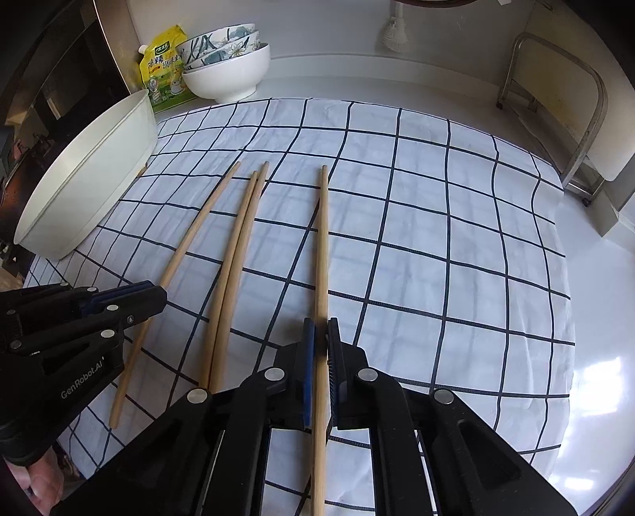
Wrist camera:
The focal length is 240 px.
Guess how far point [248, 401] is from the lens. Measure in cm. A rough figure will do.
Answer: Estimated at 6cm.
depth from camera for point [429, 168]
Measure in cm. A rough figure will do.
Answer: Somewhere near 17cm.
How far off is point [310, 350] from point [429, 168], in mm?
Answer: Roughly 167mm in a straight line.
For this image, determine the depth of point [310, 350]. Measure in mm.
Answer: 93mm, roughly.
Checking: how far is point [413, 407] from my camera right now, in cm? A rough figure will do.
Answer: 7cm or so.
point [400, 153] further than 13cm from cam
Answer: yes
